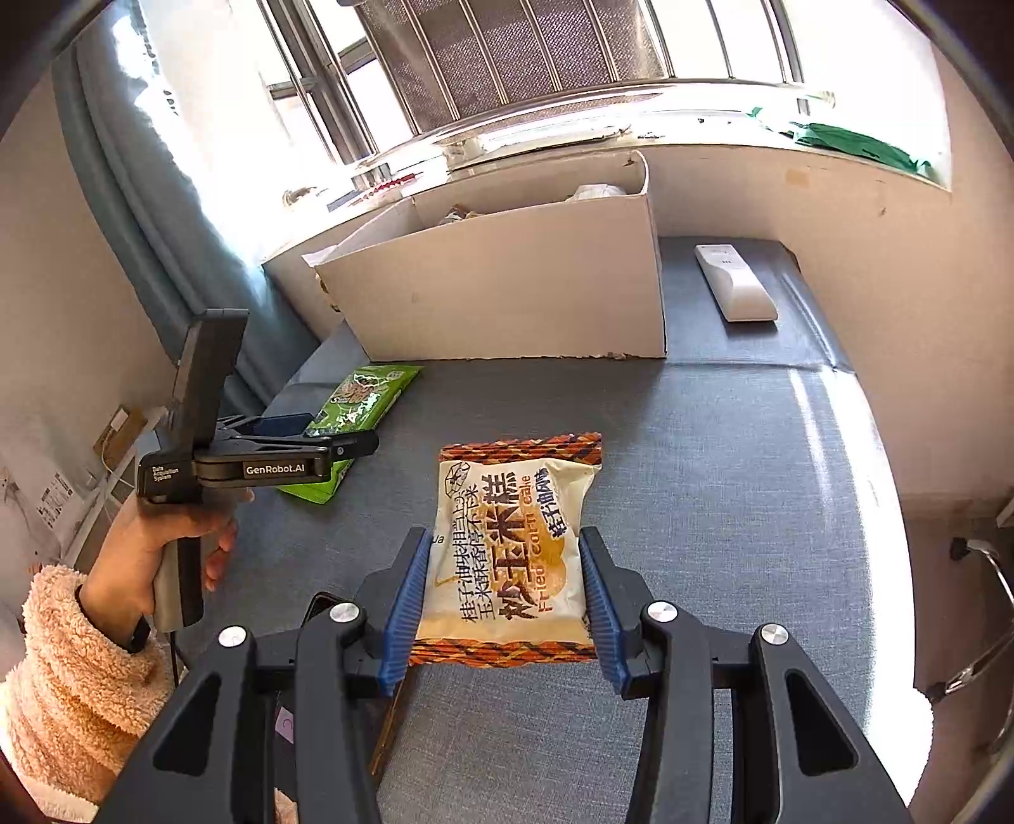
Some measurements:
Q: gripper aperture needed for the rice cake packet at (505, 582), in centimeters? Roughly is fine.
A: 4 cm
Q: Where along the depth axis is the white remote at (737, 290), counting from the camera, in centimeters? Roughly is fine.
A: 25 cm
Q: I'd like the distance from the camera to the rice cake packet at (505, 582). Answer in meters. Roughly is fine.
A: 0.10 m
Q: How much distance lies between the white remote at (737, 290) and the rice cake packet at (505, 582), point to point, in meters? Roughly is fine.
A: 0.28 m
